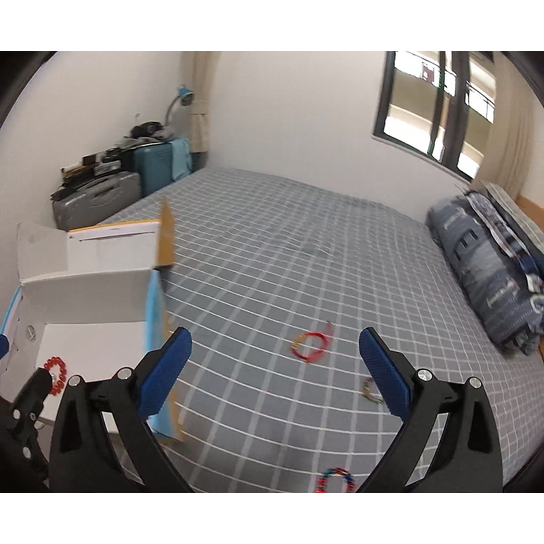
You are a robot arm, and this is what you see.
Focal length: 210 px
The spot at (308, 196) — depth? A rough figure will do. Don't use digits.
one thousand twenty-one millimetres

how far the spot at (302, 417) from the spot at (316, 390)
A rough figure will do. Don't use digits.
fifty-two millimetres

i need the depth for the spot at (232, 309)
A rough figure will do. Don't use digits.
four hundred nine millimetres

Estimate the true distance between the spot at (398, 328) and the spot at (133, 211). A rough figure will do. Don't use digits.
one thousand twelve millimetres

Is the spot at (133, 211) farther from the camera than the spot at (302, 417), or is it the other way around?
the spot at (133, 211)

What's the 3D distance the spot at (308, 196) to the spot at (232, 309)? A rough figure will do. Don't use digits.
eight hundred seven millimetres

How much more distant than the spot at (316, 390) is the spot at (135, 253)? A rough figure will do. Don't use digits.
one hundred fifty-nine millimetres

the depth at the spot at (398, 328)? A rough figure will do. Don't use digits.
four hundred thirty-five millimetres

